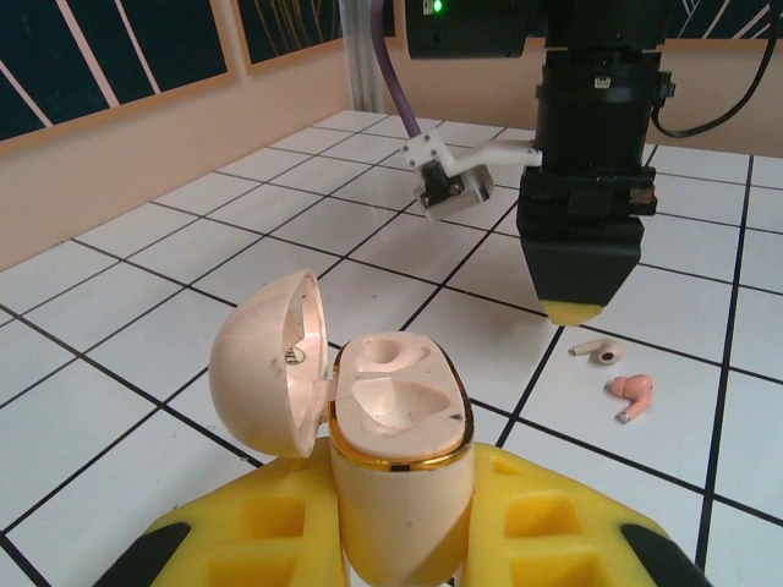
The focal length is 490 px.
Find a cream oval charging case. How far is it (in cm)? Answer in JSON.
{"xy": [395, 404], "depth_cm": 8.0}
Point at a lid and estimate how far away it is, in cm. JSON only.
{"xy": [270, 354], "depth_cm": 6.6}
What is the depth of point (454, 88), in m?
0.78
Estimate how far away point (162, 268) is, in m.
0.45
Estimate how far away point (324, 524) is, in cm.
6.3
